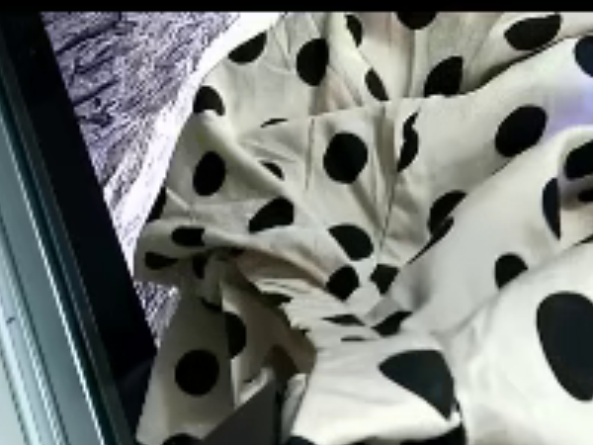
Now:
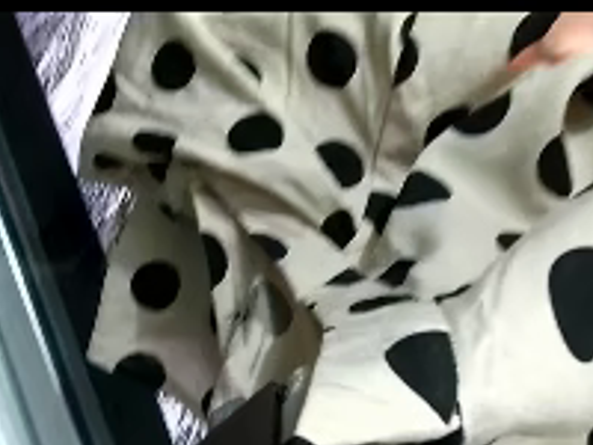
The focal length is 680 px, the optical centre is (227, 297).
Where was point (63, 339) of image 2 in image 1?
[120, 433]
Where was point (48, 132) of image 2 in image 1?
[111, 240]
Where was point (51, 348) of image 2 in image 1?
[108, 441]
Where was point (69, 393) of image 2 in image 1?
out of view
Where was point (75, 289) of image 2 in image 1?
[132, 385]
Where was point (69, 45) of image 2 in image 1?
[132, 168]
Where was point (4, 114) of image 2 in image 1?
[73, 228]
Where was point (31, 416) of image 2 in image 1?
out of view
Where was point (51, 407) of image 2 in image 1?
out of view
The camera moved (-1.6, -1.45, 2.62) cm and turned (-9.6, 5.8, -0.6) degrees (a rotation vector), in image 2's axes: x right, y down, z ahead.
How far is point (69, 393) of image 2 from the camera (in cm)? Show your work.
In image 1: out of view, so can't triangulate
Depth ≈ 48.1 cm
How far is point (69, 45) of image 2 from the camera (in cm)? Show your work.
In image 1: (132, 168)
Lens distortion: small
With the camera's turn undone = (132, 168) rotated by (9.6, -5.8, 0.6) degrees = (56, 39)
Shift in x = 56 − 69 = -13 px
Pixels from centre = 56 − 227 = -171 px
Depth = (focal length × move right − pixels from centre × move ahead) ÷ shift = (680 × (-1.6) − (-171) × 2.62) ÷ (-13) = (-1088 − (-448.02)) ÷ (-13) = -639.98 ÷ (-13) = 49.2 cm
